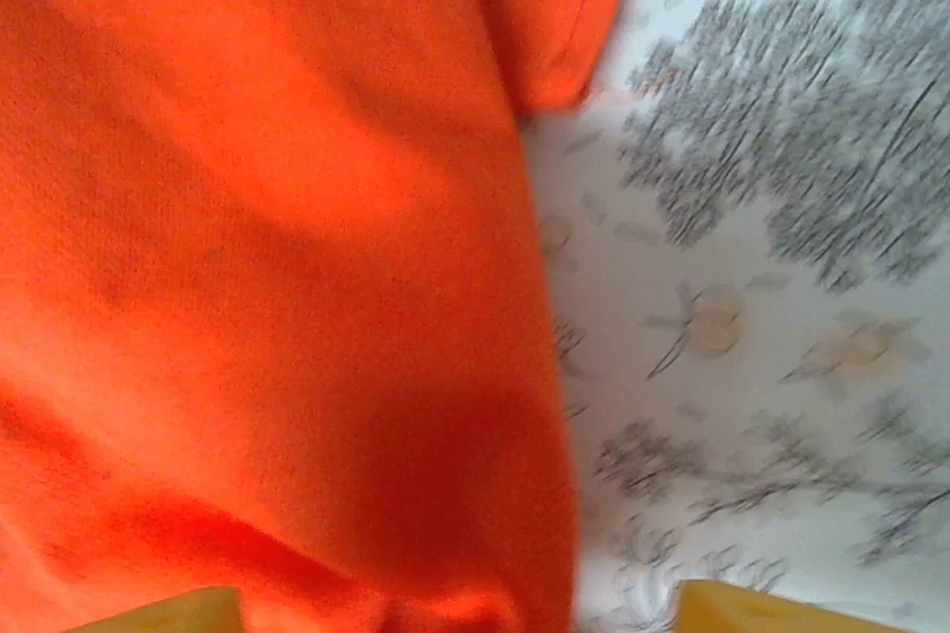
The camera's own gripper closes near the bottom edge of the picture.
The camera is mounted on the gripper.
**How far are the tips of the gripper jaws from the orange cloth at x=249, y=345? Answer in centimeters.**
6.2 centimeters

